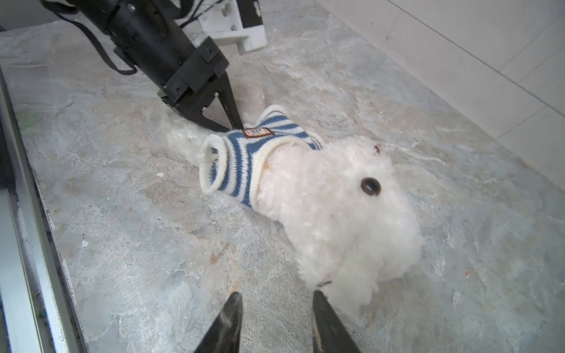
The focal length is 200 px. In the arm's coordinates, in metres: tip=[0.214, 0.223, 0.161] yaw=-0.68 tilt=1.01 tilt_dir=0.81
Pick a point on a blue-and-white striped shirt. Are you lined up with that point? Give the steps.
Blue-and-white striped shirt: pixel (241, 156)
Going straight down, the gripper lands at: (253, 310)
Error right in the image: about -0.022 m
Error up in the image: about 0.112 m
Image right, in the arm's axes = (cos(yaw), sin(yaw)) = (cos(-0.68), sin(-0.68)) = (0.778, -0.629)
Image up, in the arm's axes = (-sin(yaw), cos(yaw)) = (0.629, 0.778)
Move = error right * image right + error up * image up = -0.022 * (0.778, -0.629) + 0.112 * (0.629, 0.778) = (0.053, 0.101) m
New position = tip + move = (0.214, 0.223) + (0.053, 0.101) = (0.267, 0.324) m
Length of the move = sqrt(0.053^2 + 0.101^2) = 0.114 m
Lined up (within 0.02 m)? 0.114 >= 0.02, so no
